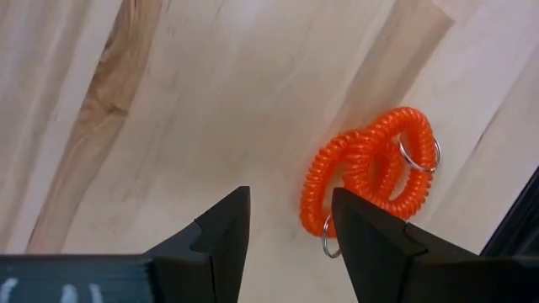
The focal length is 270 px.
Could you work out how far sideways the hand has to go to line up with the orange spring keychain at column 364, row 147? Answer in cm. Leave out the unit. Positive means right.
2.8
Along the gripper's forward direction, how far do the fingertips have left to the orange spring keychain? Answer in cm. Leave out the unit.
1.1
